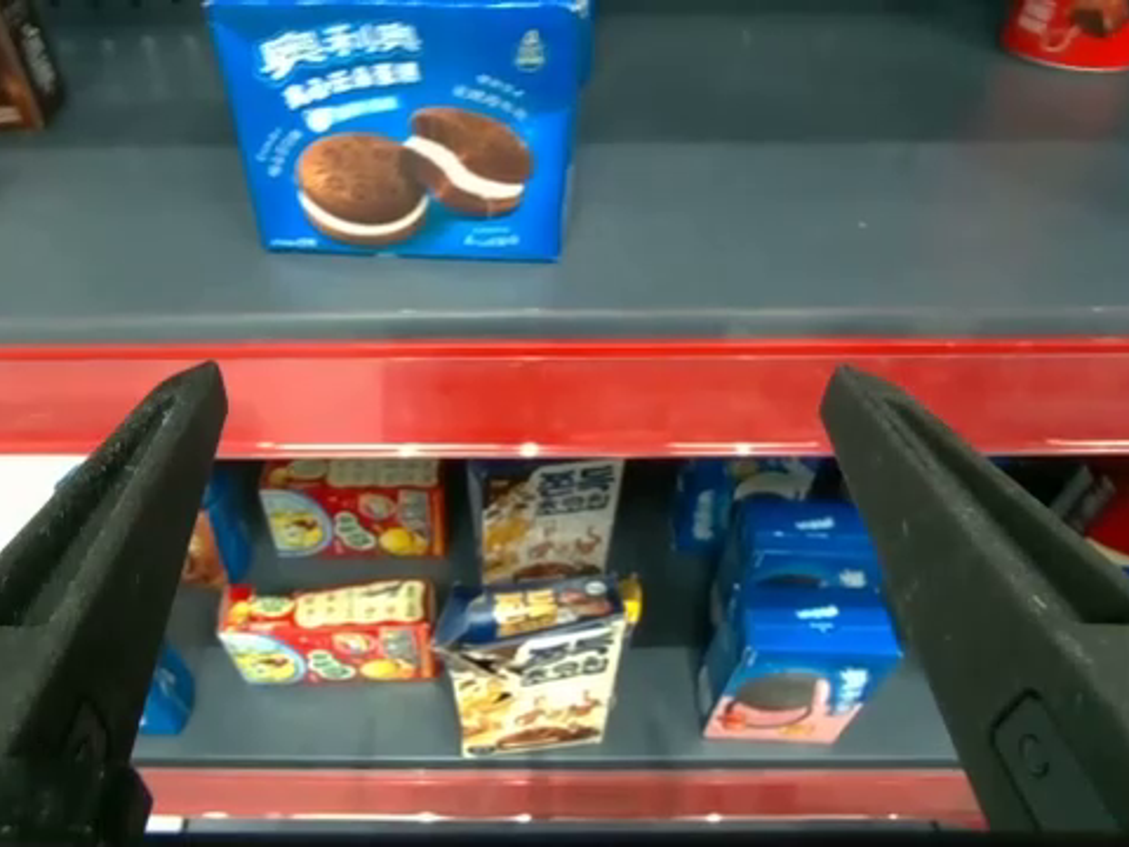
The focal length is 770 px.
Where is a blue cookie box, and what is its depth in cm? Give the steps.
Position in the image: (396, 123)
Edges: (236, 130), (572, 130)
Apparent size = 572 - 236 = 336 px
True size: about 10.9 cm
Depth = focal length * true size / apparent size = 770 * 10.9 / 336 = 25.0 cm
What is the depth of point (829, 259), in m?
0.271
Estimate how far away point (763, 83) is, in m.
0.373
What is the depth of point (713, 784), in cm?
55.0
